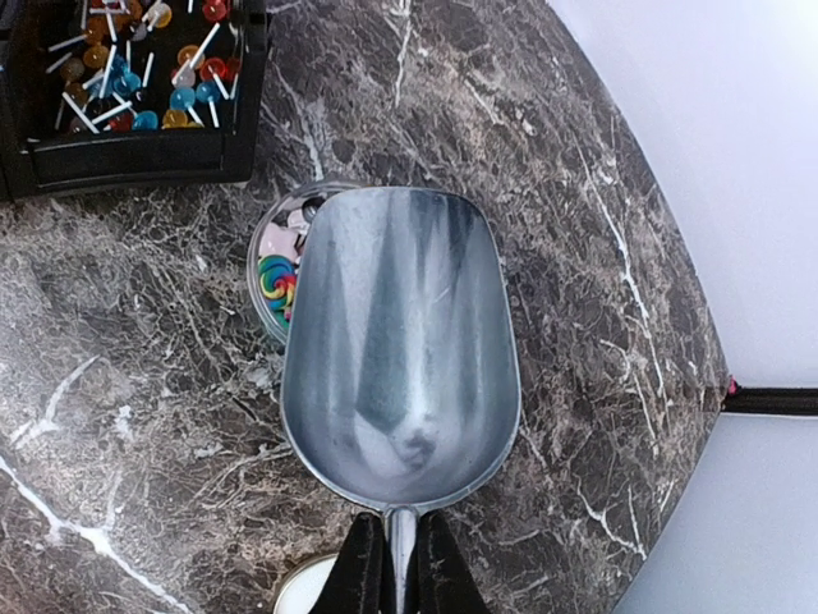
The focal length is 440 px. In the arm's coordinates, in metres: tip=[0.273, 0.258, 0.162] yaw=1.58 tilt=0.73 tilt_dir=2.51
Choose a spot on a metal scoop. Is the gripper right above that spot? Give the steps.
Metal scoop: pixel (401, 384)
Where the gripper would land: (268, 433)
Error right in the picture ~ 0.007 m
Error up in the picture ~ 0.034 m
Picture right, in the arm's axes = (cos(yaw), sin(yaw)) = (cos(1.58), sin(1.58)) = (-0.009, 1.000)
Picture up, in the arm's axes = (-sin(yaw), cos(yaw)) = (-1.000, -0.009)
Move = error right * picture right + error up * picture up = 0.007 * (-0.009, 1.000) + 0.034 * (-1.000, -0.009) = (-0.034, 0.007) m
New position = tip + move = (0.273, 0.258) + (-0.034, 0.007) = (0.239, 0.265) m
Length of the move = sqrt((-0.034)**2 + 0.007**2) = 0.035 m
Lined up (within 0.02 m)? 0.035 >= 0.02, so no
